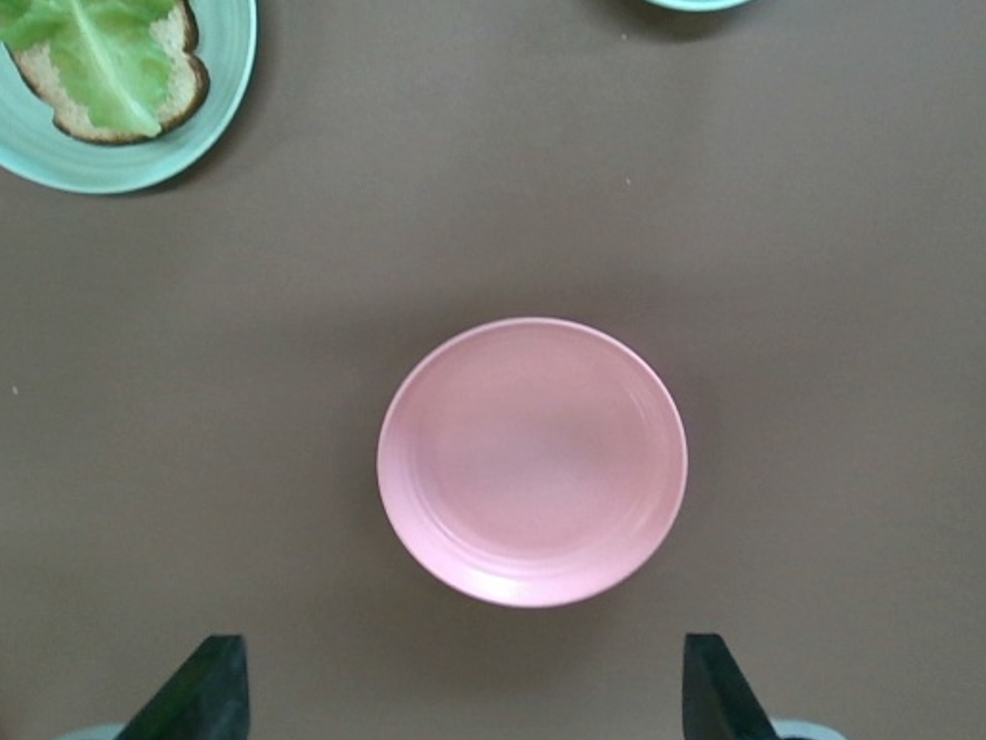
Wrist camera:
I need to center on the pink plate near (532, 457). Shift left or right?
Right

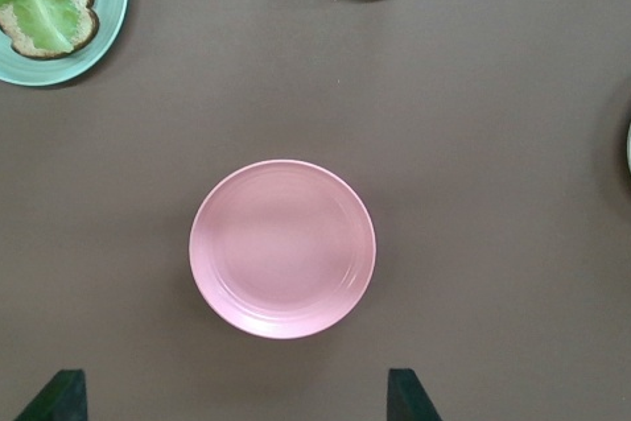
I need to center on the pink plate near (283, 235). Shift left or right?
Right

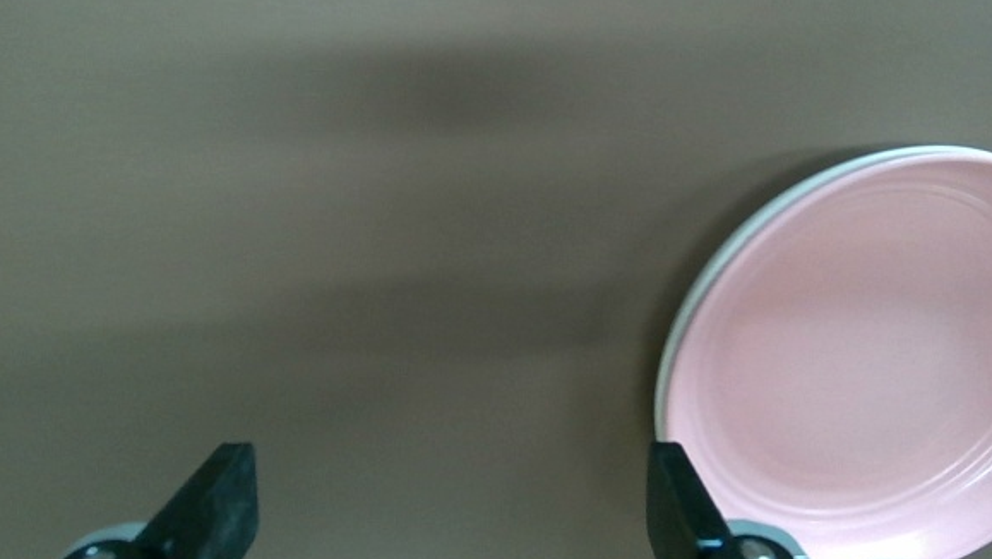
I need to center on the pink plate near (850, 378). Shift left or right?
Right

